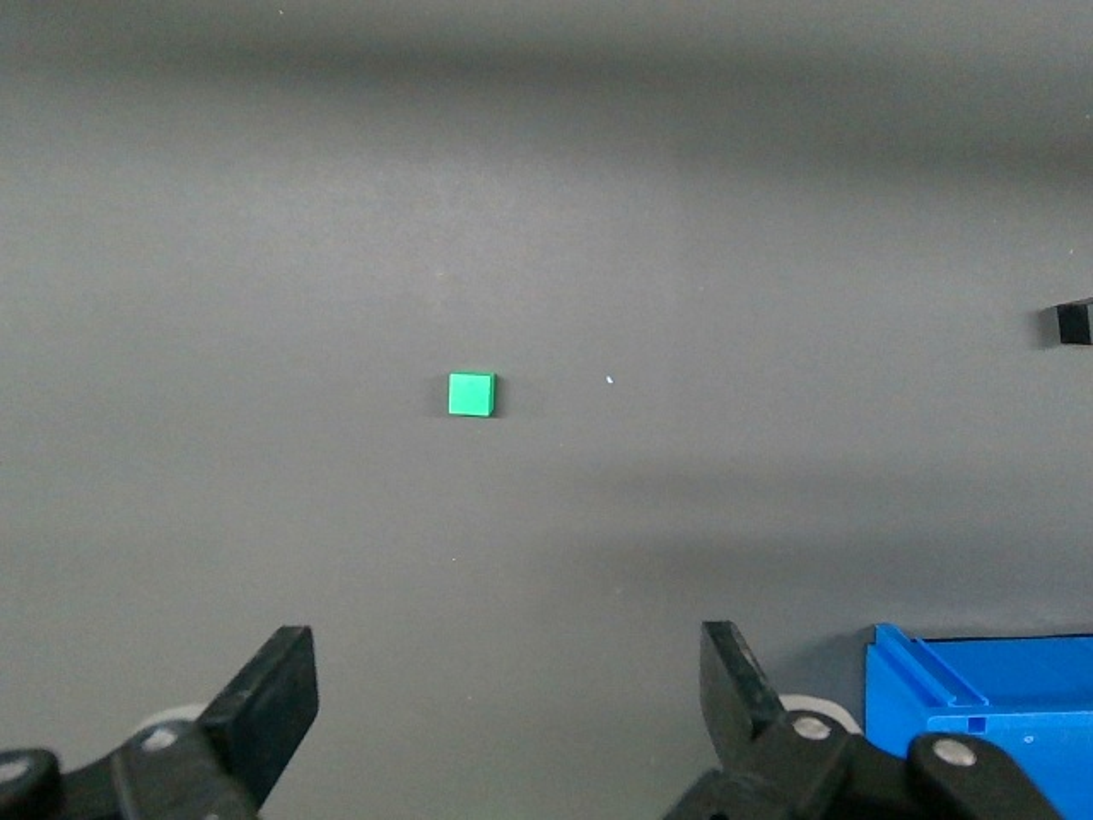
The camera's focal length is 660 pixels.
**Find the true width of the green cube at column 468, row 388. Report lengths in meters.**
0.039 m

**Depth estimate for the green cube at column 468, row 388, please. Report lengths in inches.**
22.7 in

